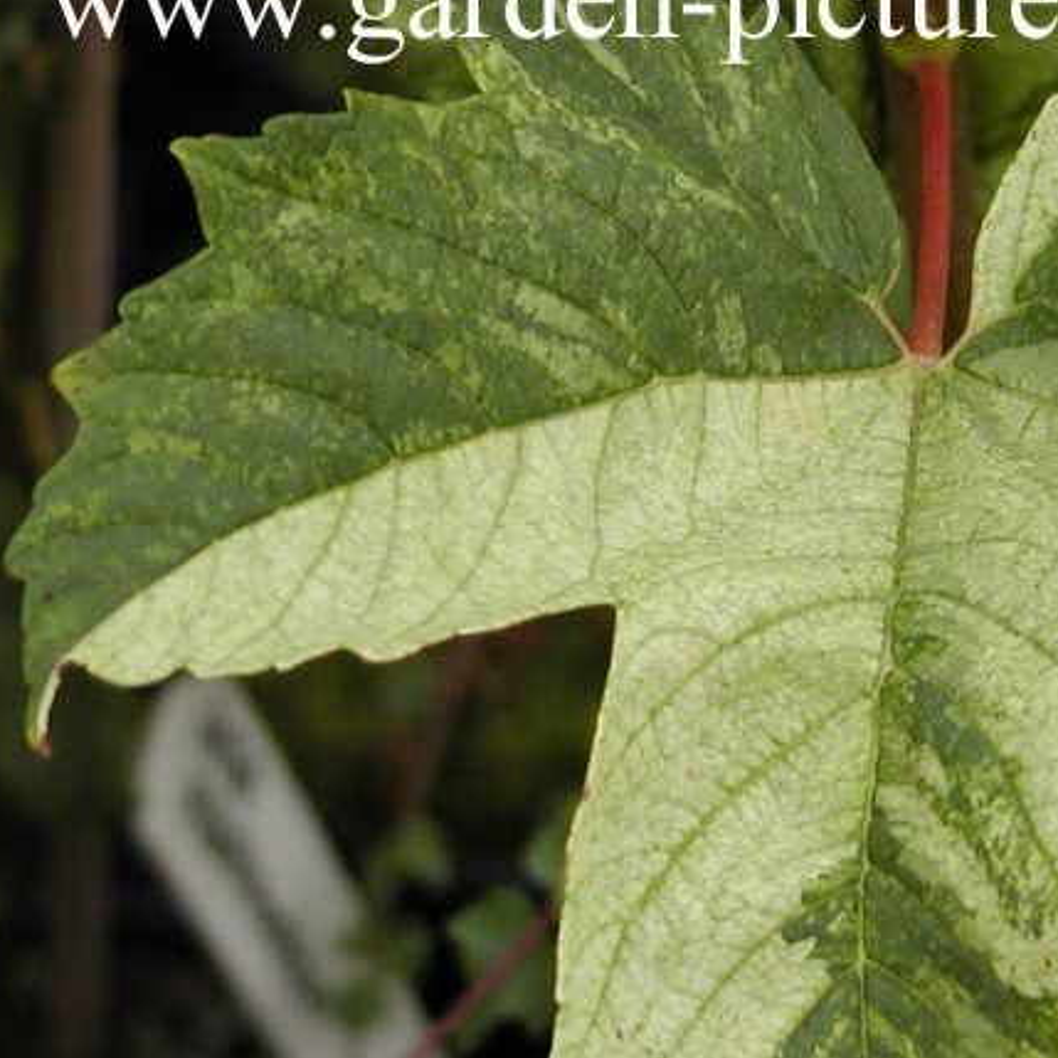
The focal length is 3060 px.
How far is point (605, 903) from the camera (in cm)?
24.0
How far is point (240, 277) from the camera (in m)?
0.245
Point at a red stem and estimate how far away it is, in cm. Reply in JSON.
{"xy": [933, 205], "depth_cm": 27.0}
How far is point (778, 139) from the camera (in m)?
0.259
